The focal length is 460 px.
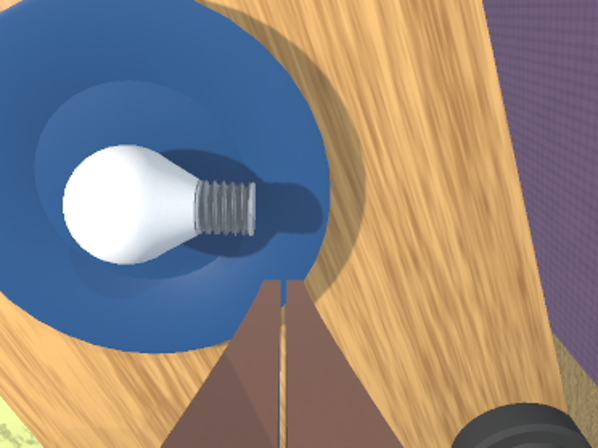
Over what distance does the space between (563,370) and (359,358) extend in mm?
1531

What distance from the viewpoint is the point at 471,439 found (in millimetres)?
317

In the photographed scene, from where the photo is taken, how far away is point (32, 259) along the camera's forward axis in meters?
0.25

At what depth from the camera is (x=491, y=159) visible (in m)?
0.24

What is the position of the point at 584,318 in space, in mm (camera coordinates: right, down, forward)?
(506, 167, 845)

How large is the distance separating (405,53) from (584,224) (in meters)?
0.70

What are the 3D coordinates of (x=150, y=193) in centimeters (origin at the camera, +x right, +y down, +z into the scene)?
(-6.3, -1.3, 19.2)

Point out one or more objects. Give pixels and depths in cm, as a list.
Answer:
- plate (131, 90): 22.0 cm
- bulb (148, 206): 19.1 cm

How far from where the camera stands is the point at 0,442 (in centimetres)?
32.7

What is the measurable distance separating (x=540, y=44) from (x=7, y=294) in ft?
2.84

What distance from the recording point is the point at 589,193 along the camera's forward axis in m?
0.75

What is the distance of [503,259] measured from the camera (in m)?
0.27

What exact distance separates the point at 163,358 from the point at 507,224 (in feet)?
0.73

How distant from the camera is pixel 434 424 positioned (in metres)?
0.33

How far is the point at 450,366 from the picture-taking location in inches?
12.00
